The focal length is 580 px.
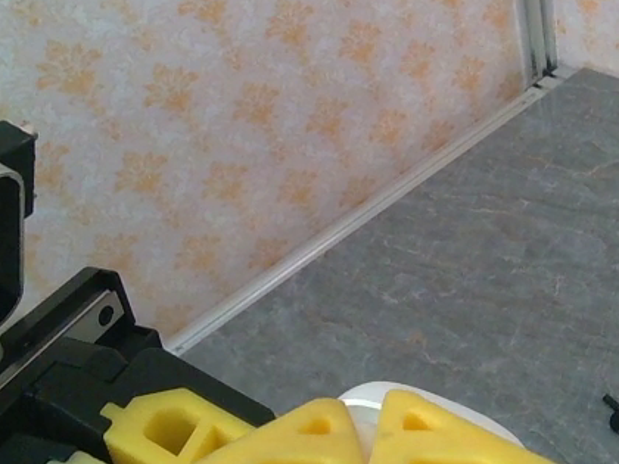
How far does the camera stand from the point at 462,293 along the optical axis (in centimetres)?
55.1

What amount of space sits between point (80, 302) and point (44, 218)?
0.465 metres

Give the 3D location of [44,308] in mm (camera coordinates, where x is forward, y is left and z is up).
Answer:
(163, 70, -20)

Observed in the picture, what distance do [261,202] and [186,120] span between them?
0.142 metres

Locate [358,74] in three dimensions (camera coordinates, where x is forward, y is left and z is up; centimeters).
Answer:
(68.2, -6.0, 18.9)

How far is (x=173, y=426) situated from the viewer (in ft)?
0.455

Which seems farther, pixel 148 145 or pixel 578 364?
pixel 148 145

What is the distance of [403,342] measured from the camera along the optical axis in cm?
53.8

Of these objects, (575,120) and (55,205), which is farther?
(575,120)

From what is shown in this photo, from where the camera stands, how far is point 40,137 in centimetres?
55.5

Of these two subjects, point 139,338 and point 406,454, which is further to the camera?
point 139,338

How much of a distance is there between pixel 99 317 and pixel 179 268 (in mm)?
523

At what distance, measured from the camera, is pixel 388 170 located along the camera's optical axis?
0.774 meters

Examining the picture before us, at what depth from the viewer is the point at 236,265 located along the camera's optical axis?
0.729 m

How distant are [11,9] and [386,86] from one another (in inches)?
15.91

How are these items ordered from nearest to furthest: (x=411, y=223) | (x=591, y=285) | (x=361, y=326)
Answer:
(x=591, y=285) < (x=361, y=326) < (x=411, y=223)

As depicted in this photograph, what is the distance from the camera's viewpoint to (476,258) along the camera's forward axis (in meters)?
0.575

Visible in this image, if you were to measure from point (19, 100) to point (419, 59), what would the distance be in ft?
1.463

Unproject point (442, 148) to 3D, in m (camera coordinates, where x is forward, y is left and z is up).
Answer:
(0.775, -0.184, 0.115)

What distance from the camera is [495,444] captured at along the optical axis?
73 mm

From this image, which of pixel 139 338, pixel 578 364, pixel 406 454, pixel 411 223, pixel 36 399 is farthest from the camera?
pixel 411 223

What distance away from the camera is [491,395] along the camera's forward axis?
1.537 feet

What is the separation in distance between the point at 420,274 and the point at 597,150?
9.89 inches
